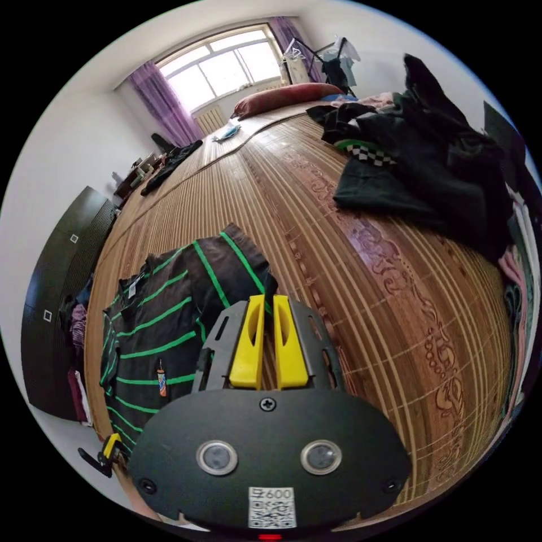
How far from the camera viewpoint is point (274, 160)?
1.404ft

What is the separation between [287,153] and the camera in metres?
0.413

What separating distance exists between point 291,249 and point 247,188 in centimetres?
28.8

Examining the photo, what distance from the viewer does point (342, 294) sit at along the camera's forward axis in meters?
0.221

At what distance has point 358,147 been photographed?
27.7cm

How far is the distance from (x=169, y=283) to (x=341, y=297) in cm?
41.6

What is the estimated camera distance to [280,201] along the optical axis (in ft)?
1.170

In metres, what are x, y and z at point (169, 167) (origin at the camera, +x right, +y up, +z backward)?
(-0.822, 0.907, -0.982)

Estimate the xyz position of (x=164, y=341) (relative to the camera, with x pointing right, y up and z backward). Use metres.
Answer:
(-0.256, -0.158, -0.324)

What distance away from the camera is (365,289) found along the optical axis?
0.664 feet

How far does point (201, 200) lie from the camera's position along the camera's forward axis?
51.7cm

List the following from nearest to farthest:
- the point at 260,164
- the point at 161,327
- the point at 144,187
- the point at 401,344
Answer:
the point at 401,344 < the point at 161,327 < the point at 260,164 < the point at 144,187

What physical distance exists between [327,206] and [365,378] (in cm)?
29.4

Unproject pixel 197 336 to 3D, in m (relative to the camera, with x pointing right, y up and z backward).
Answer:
(-0.144, -0.119, -0.290)

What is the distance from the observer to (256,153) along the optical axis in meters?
0.511

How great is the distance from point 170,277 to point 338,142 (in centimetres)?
59.9

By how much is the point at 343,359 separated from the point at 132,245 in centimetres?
95.4

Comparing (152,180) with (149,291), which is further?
(152,180)

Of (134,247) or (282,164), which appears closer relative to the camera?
(282,164)

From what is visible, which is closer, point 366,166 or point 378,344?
point 378,344

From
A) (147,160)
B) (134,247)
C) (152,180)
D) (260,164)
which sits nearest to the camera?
(260,164)

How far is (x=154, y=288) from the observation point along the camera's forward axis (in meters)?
0.413

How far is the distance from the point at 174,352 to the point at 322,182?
0.507 metres
